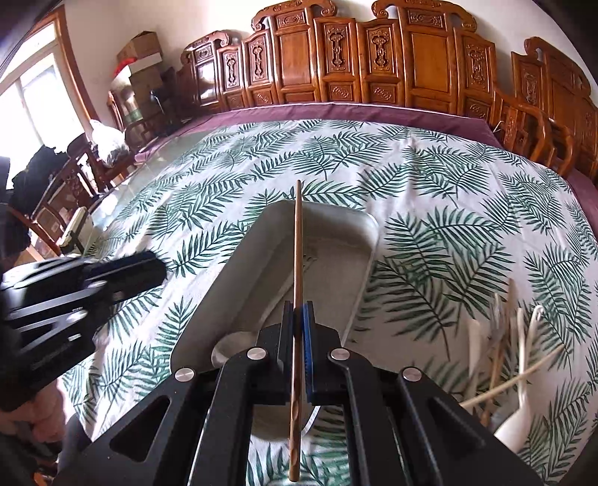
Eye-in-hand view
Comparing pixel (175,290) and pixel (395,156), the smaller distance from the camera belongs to pixel (175,290).
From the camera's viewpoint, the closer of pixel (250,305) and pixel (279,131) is pixel (250,305).
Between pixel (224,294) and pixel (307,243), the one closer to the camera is pixel (224,294).
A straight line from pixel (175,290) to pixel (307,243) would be 7.0 inches long.
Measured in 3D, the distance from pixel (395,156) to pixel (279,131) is 12.2 inches.
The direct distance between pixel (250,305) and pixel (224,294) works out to 1.5 inches.
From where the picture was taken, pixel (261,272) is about 9.9 inches away.
